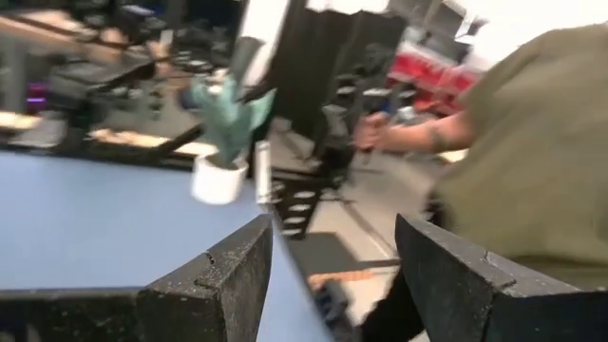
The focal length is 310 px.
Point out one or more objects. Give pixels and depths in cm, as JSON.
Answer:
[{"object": "potted plant", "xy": [223, 142], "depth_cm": 62.9}]

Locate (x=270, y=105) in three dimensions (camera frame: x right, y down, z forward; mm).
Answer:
(-85, -159, 716)

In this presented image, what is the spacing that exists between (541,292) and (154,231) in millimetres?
550

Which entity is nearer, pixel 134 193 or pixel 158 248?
pixel 158 248

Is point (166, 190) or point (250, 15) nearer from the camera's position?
point (166, 190)

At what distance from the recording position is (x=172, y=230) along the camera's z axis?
531 mm

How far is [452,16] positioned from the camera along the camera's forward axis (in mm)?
3945

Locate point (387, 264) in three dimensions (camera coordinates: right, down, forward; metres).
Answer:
(0.717, 0.804, 2.734)

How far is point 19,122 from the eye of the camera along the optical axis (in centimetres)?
62.7

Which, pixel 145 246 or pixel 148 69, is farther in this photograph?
pixel 148 69

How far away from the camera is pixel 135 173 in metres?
0.65

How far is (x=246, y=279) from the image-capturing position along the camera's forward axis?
0.07 meters

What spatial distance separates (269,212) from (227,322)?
2.152ft

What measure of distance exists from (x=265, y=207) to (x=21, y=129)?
1.679ft

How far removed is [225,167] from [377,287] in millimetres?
2074

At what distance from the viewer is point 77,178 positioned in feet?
1.85

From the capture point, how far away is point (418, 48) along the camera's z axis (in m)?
4.06

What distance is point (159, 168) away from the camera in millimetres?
712
